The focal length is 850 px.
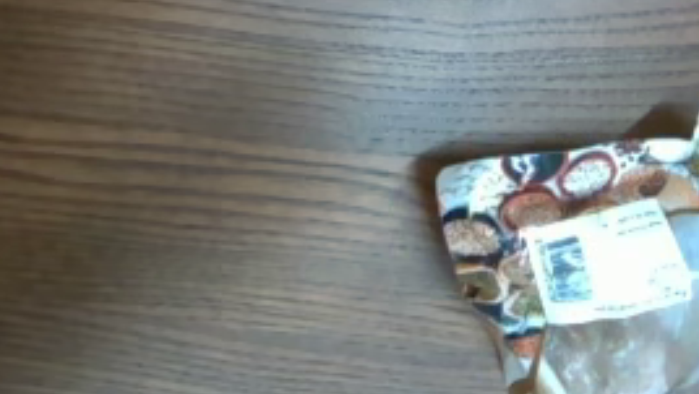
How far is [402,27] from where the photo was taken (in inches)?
12.20

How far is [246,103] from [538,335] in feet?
0.442

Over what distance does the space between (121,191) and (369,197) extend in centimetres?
9.2

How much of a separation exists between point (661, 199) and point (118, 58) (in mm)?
199

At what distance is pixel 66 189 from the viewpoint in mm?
310

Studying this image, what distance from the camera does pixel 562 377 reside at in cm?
32.1

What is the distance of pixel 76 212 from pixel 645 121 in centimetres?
21.7

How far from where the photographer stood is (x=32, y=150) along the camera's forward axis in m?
0.305

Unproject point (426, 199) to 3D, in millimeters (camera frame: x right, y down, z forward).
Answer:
(29, 0, 324)

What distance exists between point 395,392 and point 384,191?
7.9cm

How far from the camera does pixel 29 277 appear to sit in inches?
12.40

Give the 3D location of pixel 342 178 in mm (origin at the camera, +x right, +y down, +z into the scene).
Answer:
(-3, -8, 319)

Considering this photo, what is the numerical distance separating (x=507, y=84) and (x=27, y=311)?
0.199 m

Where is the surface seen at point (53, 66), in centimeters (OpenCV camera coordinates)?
(-10.8, -4.7, 30.0)

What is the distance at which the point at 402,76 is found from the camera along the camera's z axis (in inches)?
12.34

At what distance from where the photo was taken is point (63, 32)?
29.8 centimetres

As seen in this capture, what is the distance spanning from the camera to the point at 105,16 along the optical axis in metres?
0.298

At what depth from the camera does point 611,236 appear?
0.980ft
